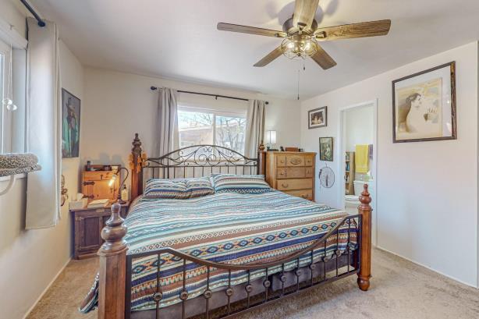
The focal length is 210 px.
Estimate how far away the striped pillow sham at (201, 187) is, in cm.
284.2
